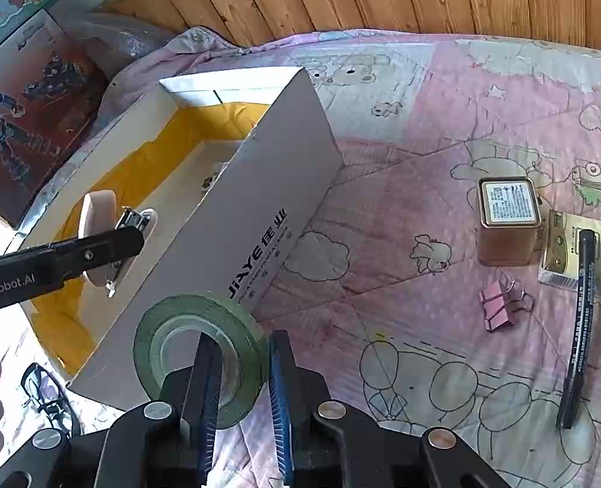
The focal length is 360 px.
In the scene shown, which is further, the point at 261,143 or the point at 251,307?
the point at 251,307

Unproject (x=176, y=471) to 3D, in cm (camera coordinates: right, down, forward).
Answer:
(-2.5, 4.9, 6.3)

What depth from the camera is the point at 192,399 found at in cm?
8.3

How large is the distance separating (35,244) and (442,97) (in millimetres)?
494

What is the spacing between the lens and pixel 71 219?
0.354 meters

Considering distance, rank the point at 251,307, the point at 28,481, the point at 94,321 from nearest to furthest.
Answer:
the point at 28,481
the point at 251,307
the point at 94,321

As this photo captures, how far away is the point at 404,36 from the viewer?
1.555 feet

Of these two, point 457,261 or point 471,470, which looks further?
point 457,261

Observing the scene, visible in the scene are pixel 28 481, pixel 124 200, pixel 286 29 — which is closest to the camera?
pixel 28 481

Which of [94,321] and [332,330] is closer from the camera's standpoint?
[332,330]

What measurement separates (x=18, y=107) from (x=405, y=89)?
30.61 inches

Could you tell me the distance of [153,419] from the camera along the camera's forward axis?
70 millimetres

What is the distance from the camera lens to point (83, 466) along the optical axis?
58 mm

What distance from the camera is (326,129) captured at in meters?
0.333

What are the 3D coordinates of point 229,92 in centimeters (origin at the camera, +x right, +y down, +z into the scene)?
(-7.1, -16.1, 35.8)

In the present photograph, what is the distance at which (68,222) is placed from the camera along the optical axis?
353 mm

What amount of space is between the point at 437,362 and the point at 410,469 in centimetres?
18.6

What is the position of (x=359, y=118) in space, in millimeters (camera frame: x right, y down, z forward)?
(73, -147, 409)

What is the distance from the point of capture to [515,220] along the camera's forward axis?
0.222 metres

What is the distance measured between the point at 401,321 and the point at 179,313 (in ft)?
0.638

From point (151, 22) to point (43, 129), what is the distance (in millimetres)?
350

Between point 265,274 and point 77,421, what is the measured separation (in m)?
0.262

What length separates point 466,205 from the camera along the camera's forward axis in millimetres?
296
